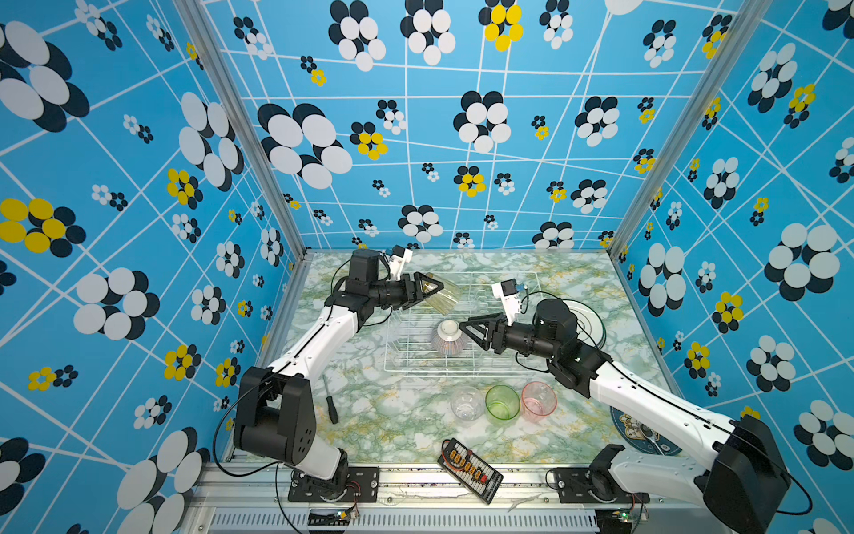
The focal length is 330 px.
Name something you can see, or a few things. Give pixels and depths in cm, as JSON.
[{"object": "black screwdriver", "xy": [331, 407], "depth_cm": 85.6}, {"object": "black connector box", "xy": [478, 478], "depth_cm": 74.6}]
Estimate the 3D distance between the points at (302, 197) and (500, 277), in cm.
72.4
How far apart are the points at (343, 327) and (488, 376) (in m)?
0.503
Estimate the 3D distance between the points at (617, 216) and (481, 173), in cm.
51.3
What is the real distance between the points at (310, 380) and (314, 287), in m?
0.696
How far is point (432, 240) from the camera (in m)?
1.237
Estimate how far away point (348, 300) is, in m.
0.630
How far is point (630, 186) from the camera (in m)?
1.046
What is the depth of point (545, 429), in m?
0.829
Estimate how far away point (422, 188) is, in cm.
106.5
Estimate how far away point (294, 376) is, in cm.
45.9
